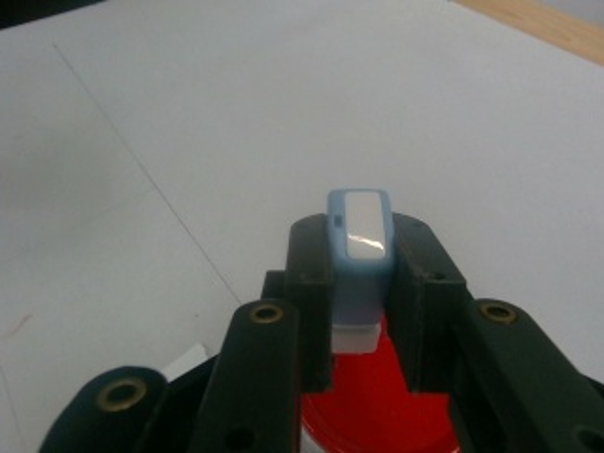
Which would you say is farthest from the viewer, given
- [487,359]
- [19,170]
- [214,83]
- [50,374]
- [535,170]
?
[214,83]

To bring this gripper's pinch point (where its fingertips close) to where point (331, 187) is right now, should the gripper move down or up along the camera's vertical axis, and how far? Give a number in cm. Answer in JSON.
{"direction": "up", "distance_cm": 2.7}

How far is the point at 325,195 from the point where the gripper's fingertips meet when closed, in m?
0.110

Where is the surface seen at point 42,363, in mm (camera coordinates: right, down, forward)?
(-106, 56, 171)

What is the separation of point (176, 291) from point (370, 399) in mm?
98

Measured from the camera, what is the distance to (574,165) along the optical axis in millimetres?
223

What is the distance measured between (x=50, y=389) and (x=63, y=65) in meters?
0.249

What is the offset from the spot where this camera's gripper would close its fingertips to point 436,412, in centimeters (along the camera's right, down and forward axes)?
(3.2, 5.7, 2.6)

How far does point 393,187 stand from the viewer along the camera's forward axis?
0.220m

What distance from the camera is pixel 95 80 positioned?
0.978 feet

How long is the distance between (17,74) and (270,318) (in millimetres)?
336

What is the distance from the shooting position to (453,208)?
0.209 m

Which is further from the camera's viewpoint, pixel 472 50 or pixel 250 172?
pixel 472 50

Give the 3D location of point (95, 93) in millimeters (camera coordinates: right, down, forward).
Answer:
(-142, -92, 287)

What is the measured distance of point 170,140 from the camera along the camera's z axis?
253 millimetres

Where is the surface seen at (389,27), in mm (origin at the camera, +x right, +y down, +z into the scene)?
(71, -160, 325)

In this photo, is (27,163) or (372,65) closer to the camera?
(27,163)

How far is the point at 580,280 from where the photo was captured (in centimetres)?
17.9

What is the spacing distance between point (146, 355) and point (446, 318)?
138 mm

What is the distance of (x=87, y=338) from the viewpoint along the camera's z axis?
6.96 inches

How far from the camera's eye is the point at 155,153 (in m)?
0.247

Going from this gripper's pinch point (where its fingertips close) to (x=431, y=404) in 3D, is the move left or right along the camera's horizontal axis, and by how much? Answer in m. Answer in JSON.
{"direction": "right", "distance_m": 0.031}

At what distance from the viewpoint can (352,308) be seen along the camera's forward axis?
0.095 meters

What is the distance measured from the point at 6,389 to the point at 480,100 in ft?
0.957

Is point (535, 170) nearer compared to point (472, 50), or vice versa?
point (535, 170)

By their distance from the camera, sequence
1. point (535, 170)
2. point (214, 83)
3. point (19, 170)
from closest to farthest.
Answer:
1. point (535, 170)
2. point (19, 170)
3. point (214, 83)
